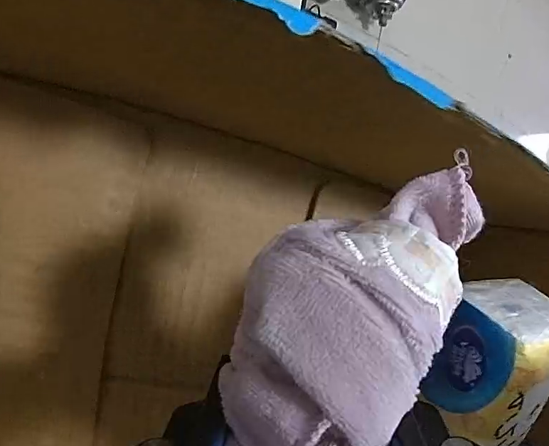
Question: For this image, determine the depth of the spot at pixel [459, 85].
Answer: about 146.7 centimetres

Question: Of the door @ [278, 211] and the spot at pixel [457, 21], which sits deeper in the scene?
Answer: There isn't a door in this view.

